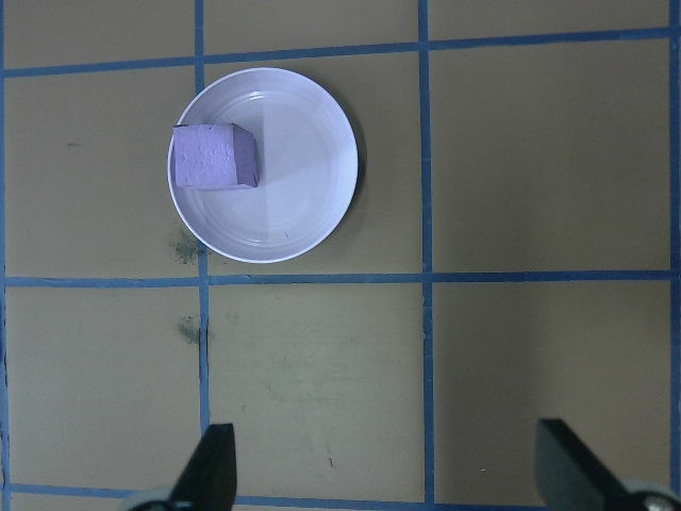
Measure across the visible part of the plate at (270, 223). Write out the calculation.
Real span ≈ 19.7 cm
Opposite edges: (262, 68), (262, 262)
Span in pixels = 262 − 68 = 194 px
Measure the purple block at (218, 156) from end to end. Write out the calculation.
Real span ≈ 7.8 cm
Opposite edges: (175, 158), (254, 155)
Span in pixels = √((254 − 175)² + (158 − 155)²) = 79 px
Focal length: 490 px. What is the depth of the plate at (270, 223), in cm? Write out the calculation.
Distance from the camera = focal length × real span / span in pixels = 490 × 19.7 / 194 = 49.8 cm
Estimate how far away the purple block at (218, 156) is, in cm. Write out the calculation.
Distance from the camera = focal length × real span / span in pixels = 490 × 7.8 / 79 = 48.4 cm
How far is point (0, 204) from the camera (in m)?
0.56
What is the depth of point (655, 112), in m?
0.48
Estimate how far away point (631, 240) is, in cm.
48.3
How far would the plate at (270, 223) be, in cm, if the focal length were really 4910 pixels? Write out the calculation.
Distance from the camera = focal length × real span / span in pixels = 4910 × 19.7 / 194 = 498.6 cm
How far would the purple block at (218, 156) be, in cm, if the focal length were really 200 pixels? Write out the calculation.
Distance from the camera = focal length × real span / span in pixels = 200 × 7.8 / 79 = 19.7 cm
